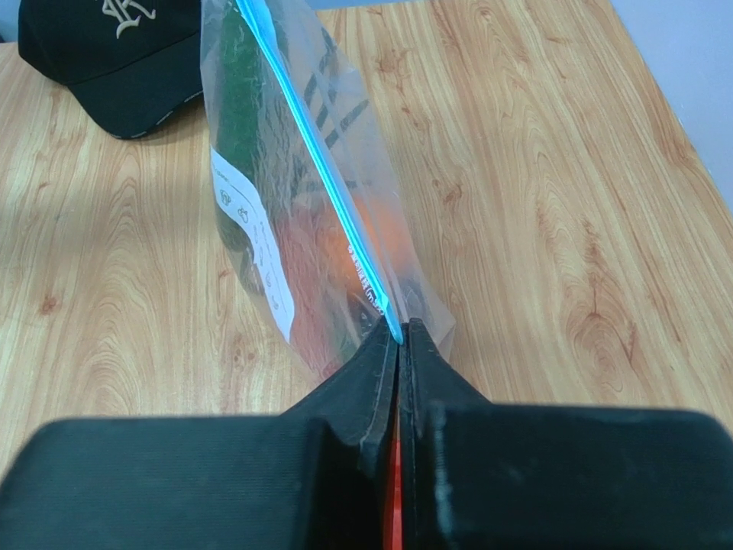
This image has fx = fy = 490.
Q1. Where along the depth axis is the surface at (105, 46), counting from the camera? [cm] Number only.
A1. 48.6

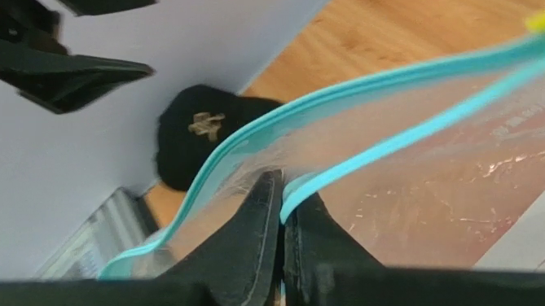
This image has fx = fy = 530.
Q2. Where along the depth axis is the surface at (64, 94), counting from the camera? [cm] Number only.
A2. 40.8

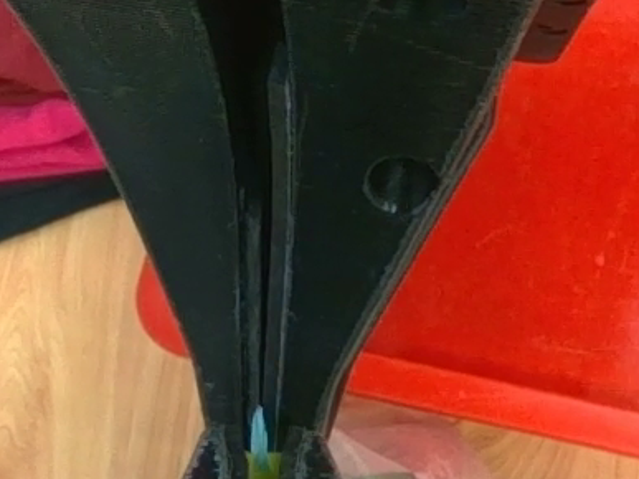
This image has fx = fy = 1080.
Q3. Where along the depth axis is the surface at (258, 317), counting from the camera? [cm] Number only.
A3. 14.4

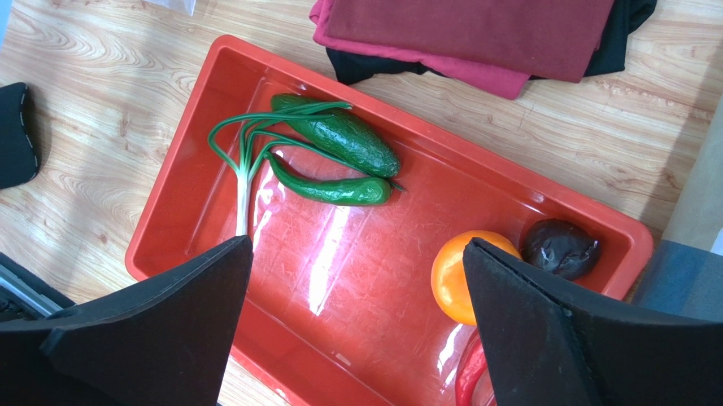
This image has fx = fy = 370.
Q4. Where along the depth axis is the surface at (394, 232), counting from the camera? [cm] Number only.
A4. 39.5

